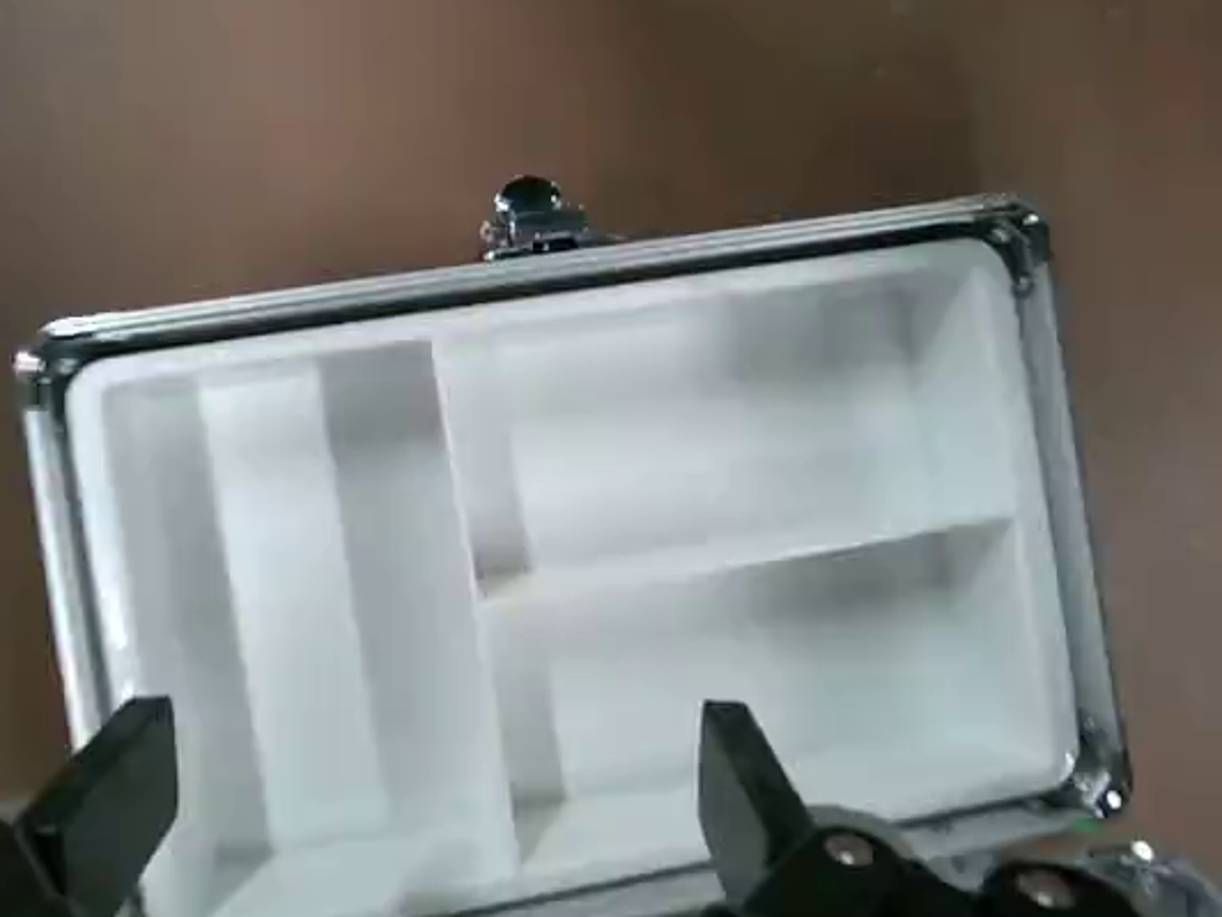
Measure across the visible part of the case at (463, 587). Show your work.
True span ≈ 25.0 cm
Edge pixels: (57, 649), (1079, 495)
Apparent span = √((1079 − 57)² + (649 − 495)²) = 1034 px
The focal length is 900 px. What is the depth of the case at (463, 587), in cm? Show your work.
Distance = focal length × true span / apparent span = 900 × 25.0 / 1034 = 21.8 cm
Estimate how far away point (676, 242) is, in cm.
21.6
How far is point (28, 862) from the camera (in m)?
0.10
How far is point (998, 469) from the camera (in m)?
0.23
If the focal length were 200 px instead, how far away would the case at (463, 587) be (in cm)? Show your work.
Distance = focal length × true span / apparent span = 200 × 25.0 / 1034 = 4.8 cm
